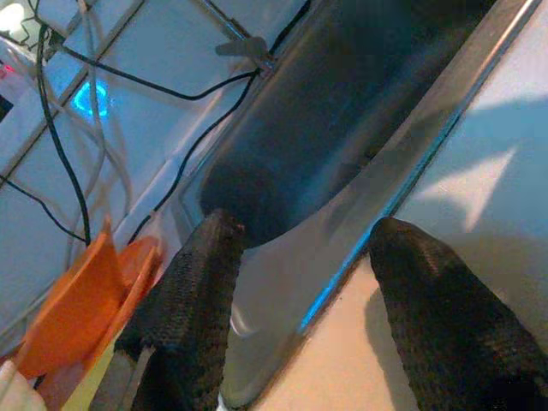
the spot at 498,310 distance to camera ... 6 cm
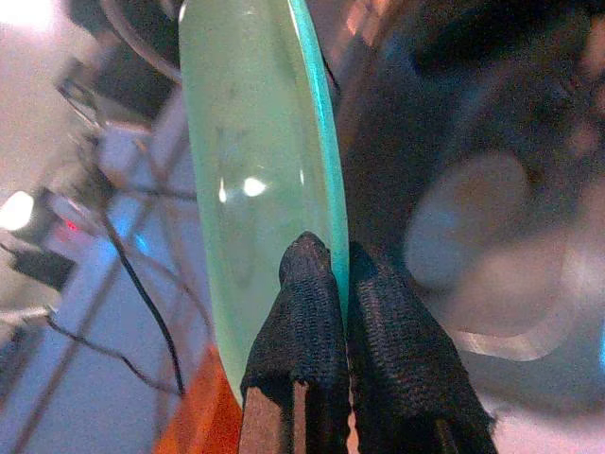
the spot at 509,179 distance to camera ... 47 cm
